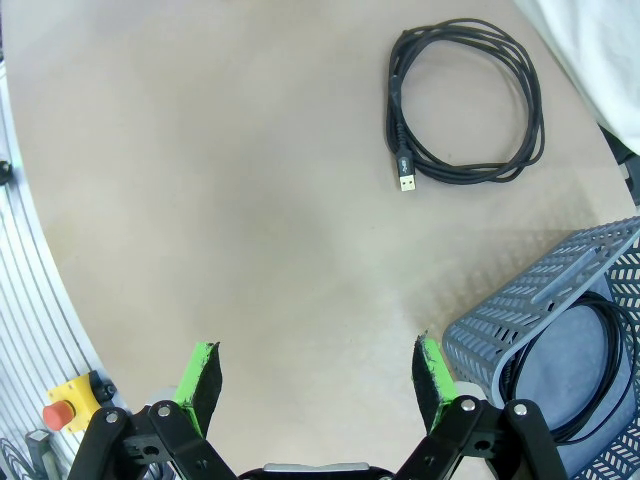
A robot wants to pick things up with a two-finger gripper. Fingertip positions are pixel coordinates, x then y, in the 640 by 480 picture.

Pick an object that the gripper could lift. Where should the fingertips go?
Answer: [[386, 36], [425, 67]]

